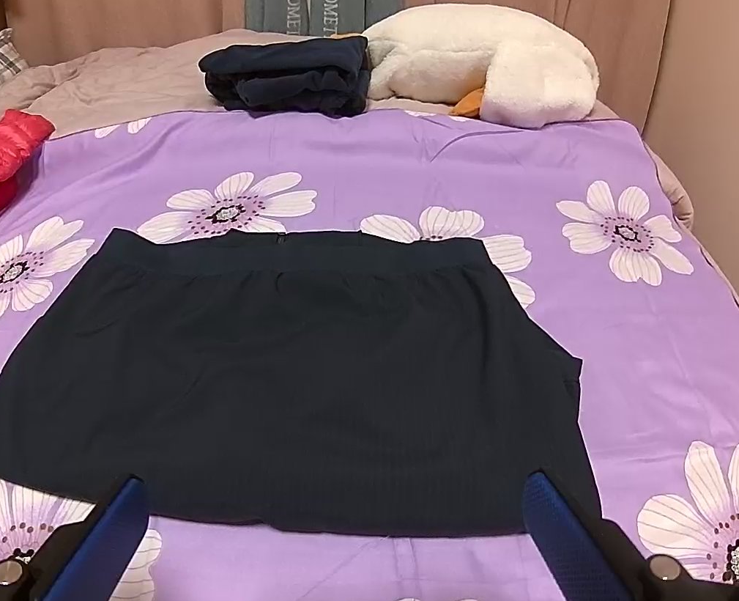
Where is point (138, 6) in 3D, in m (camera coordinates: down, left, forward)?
(-1.013, 0.738, 1.128)

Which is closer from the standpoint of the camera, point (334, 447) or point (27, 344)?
point (334, 447)

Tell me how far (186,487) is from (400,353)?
0.21m

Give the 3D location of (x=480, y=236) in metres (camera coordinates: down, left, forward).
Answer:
(-0.087, -0.147, 0.586)

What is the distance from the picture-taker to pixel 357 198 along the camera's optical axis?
0.65m

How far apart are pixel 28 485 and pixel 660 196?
0.97m

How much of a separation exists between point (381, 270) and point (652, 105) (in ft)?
4.69

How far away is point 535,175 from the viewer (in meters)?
0.71

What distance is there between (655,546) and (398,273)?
0.36 metres

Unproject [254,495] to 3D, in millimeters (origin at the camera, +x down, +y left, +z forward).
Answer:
(136, 80, 288)

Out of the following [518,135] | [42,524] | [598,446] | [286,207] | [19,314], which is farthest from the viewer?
[518,135]

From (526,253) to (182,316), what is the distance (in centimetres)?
42.0

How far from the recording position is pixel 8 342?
1.354ft

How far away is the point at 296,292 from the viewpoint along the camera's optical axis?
1.448ft

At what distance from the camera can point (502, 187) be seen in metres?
0.69

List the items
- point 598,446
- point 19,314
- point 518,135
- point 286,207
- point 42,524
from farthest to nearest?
point 518,135
point 286,207
point 19,314
point 598,446
point 42,524

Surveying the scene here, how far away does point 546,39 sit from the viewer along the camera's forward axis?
2.327 ft

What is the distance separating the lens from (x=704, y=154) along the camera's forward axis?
3.380ft

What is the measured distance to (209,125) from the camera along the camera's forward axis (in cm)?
72.9

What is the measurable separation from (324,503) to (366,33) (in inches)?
33.80

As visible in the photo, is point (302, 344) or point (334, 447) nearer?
point (334, 447)

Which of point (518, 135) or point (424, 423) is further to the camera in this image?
point (518, 135)

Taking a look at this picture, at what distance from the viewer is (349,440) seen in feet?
1.08
